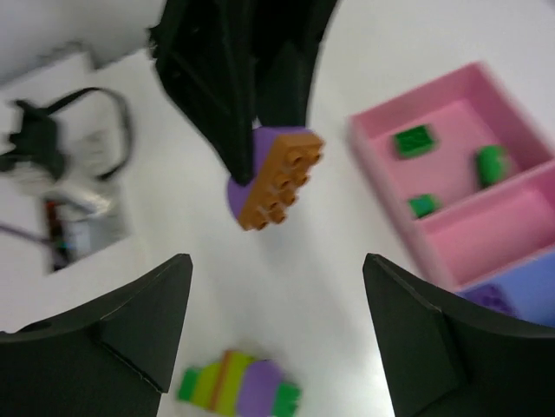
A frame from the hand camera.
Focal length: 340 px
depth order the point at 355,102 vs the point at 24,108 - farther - The point at 355,102.
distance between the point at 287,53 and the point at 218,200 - 30.3 centimetres.
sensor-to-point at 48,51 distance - 65.7 centimetres.
